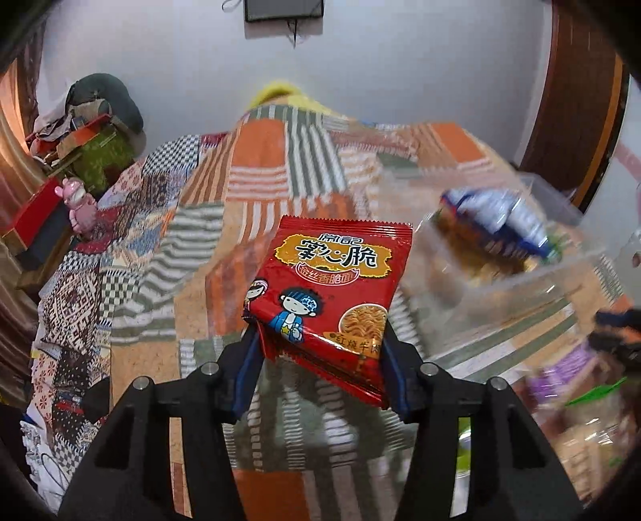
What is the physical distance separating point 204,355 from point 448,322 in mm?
217

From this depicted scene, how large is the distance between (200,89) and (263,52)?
40.9 cm

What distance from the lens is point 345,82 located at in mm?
1154

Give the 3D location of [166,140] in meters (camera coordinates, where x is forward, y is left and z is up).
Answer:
(1.173, 0.960, 0.738)

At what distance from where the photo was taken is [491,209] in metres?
0.15

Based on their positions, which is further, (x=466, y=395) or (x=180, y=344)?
(x=180, y=344)

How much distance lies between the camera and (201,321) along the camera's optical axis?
0.690 ft

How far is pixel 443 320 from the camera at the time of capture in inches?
7.20

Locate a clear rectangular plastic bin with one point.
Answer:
(516, 260)

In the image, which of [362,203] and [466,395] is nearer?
[466,395]

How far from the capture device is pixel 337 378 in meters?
0.10

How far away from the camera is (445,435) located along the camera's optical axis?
4.5cm

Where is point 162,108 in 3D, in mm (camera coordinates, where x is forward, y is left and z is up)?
(1014, 930, 879)

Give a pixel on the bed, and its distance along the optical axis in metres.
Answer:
(256, 188), 0.433 metres

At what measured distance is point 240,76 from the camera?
1.02 meters

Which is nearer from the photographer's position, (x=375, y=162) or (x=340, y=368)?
(x=340, y=368)

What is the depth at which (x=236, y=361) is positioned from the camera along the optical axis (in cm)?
8.1

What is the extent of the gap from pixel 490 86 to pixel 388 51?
2.879 feet

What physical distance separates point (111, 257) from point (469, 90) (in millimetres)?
2083
